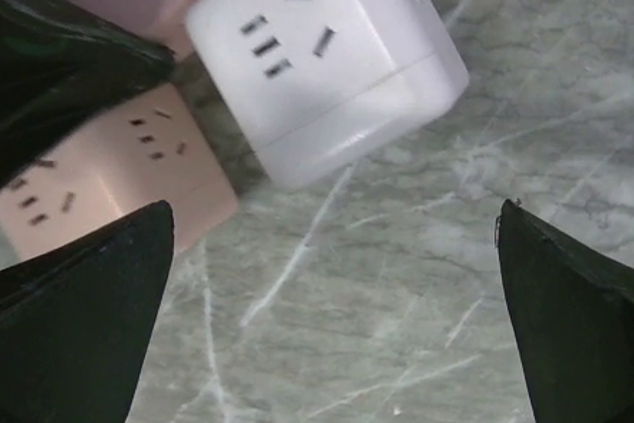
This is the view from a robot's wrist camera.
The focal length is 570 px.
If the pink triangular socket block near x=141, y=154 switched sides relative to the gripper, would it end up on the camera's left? no
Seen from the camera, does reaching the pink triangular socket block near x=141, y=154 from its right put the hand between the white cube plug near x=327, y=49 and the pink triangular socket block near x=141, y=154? yes
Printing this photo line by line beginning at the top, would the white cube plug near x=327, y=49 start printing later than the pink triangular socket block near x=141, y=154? no
